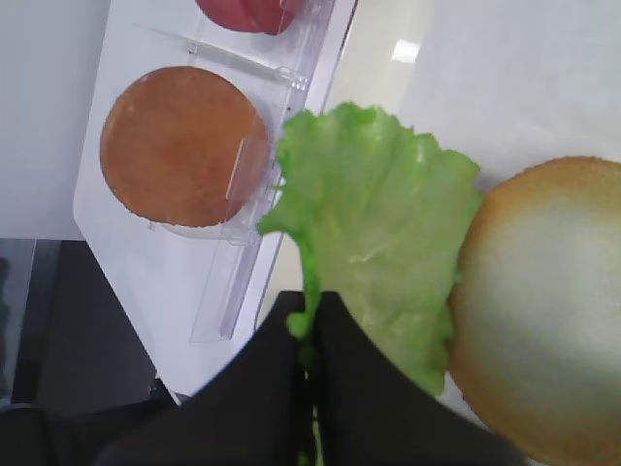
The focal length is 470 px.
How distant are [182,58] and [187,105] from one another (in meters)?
0.181

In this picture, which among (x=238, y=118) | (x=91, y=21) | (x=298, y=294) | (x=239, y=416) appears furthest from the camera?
(x=91, y=21)

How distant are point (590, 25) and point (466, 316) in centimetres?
10.8

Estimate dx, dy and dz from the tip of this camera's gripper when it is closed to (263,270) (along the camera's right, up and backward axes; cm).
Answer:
(-3.2, -0.9, -18.5)

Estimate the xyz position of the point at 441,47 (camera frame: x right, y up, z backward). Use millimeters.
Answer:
(55, 73, -204)

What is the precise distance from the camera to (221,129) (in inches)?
10.66

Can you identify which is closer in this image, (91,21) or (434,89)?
(434,89)

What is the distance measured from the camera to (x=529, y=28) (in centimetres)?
17.7

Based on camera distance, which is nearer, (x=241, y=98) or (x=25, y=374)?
(x=241, y=98)

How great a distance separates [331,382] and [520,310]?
0.102 meters

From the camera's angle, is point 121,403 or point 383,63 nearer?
point 383,63

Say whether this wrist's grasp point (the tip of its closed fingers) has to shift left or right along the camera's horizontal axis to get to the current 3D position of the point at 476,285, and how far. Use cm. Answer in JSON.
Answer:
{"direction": "right", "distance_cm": 5.8}

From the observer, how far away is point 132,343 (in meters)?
0.493

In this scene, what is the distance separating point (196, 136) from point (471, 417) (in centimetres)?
19.4

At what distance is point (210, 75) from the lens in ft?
0.865

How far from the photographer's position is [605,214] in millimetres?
139

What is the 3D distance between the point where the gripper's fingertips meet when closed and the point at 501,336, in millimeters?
75

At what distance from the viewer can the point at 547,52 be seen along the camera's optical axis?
0.171m

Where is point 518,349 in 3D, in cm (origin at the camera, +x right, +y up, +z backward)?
(6.7, -4.3, -15.6)

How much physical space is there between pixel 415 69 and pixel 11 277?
1016 millimetres

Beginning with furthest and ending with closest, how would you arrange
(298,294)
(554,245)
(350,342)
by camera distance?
(554,245)
(298,294)
(350,342)

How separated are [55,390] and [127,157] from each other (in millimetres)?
607

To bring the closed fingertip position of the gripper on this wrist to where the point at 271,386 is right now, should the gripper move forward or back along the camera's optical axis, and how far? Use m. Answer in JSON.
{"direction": "back", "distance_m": 0.048}

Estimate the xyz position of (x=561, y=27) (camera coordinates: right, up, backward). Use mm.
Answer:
(87, 67, -168)

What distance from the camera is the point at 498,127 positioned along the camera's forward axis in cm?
18.2

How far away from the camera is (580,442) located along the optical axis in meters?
0.141

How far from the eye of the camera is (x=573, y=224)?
14.5 centimetres
